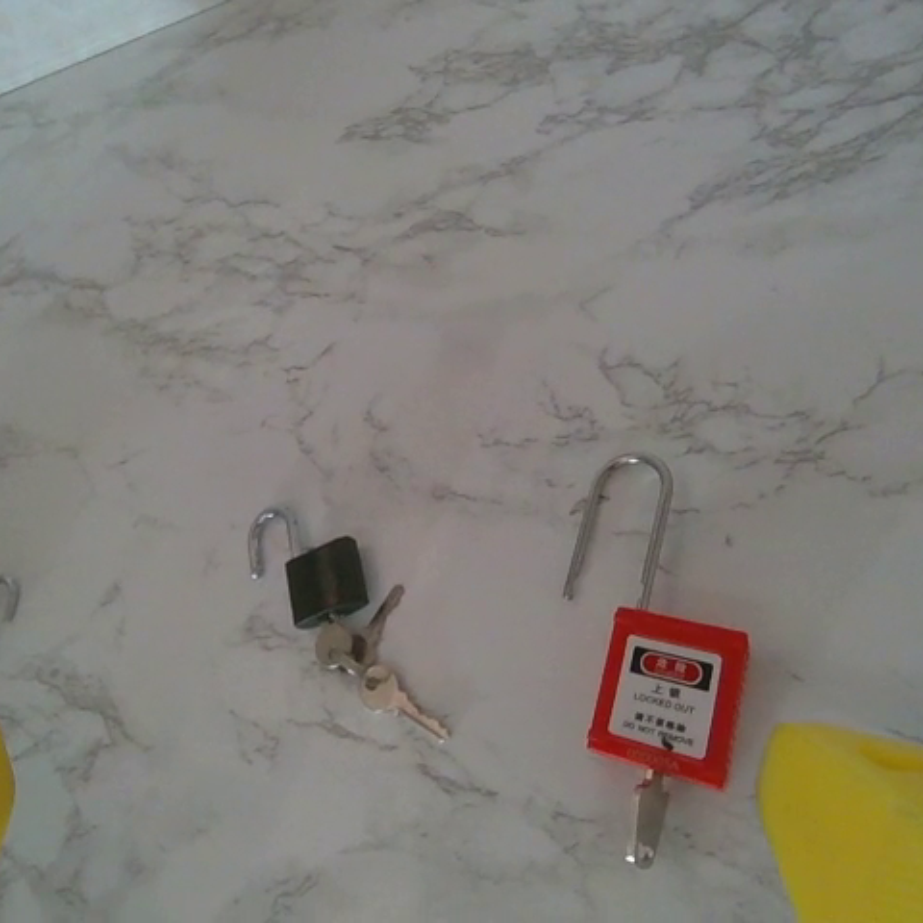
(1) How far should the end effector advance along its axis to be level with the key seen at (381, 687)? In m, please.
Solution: Close to 0.15 m.
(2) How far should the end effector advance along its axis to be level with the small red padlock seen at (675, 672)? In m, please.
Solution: Close to 0.11 m.
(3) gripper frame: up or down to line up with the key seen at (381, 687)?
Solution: Move down.
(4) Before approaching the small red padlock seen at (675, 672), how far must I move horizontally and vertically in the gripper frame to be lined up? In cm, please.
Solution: You'd move 9 cm right and 8 cm down.
